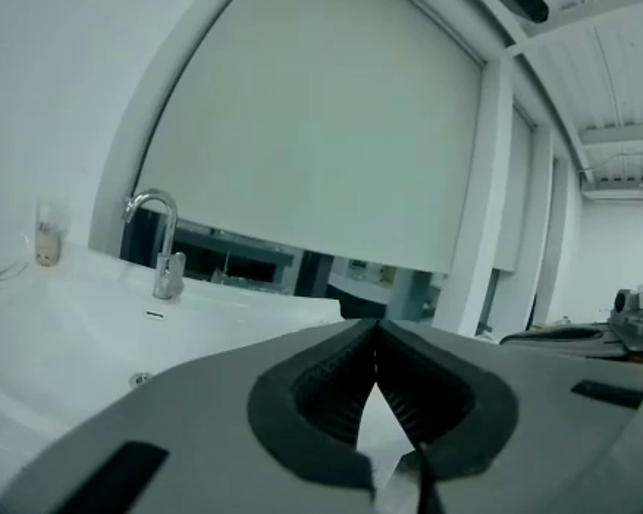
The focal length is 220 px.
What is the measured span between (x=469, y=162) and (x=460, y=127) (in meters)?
0.233

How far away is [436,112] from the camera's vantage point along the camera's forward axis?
932 millimetres

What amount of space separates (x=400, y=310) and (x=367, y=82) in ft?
4.810

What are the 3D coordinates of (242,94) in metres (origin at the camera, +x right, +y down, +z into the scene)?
(-0.312, -0.560, 0.670)

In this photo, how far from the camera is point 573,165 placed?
5.109ft

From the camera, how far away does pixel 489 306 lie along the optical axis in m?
1.756

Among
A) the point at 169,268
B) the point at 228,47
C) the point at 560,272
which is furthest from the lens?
the point at 560,272

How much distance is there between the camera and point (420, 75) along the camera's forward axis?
847 millimetres

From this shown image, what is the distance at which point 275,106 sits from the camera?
714mm

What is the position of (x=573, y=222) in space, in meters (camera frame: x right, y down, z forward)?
(3.255, -0.284, 1.742)

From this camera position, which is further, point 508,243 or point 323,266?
point 508,243

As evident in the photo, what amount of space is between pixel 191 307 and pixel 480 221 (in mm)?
1356

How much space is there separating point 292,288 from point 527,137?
2.434 m

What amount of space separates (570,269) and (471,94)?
2.929 m

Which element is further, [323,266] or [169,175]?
[323,266]

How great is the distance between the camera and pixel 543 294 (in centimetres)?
178.4

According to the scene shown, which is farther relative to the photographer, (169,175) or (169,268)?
(169,175)

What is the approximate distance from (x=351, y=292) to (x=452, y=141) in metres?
1.271

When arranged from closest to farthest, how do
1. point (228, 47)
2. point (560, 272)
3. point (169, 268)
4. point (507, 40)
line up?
point (169, 268)
point (228, 47)
point (507, 40)
point (560, 272)

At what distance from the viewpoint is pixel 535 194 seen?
1380 millimetres

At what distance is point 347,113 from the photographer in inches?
31.40

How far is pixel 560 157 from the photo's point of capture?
1.532 meters

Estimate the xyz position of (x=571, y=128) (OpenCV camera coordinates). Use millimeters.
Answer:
(2536, -1229, 1109)
